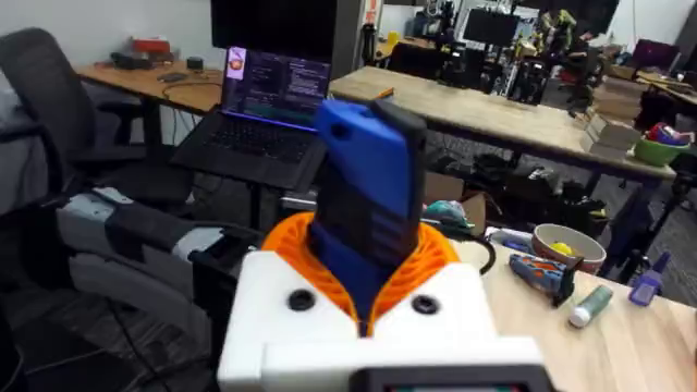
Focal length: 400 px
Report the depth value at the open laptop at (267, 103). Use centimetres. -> about 113 centimetres
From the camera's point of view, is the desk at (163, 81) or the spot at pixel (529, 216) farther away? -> the spot at pixel (529, 216)
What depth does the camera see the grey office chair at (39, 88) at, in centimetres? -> about 136 centimetres
